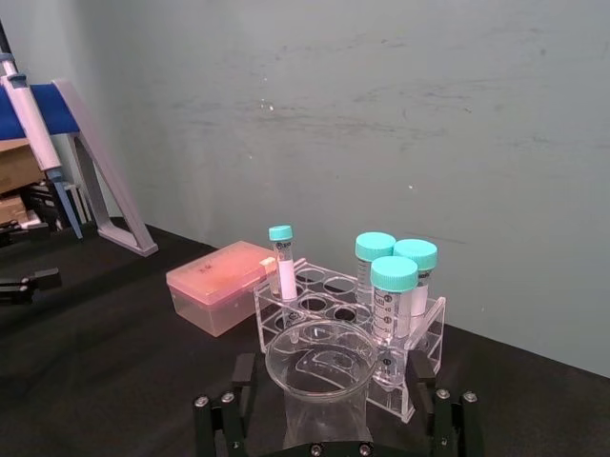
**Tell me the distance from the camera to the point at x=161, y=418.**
12.4 inches.

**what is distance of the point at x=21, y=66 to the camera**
61.0 inches.

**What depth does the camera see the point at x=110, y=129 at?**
50.4 inches.

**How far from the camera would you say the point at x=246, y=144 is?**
35.3 inches.

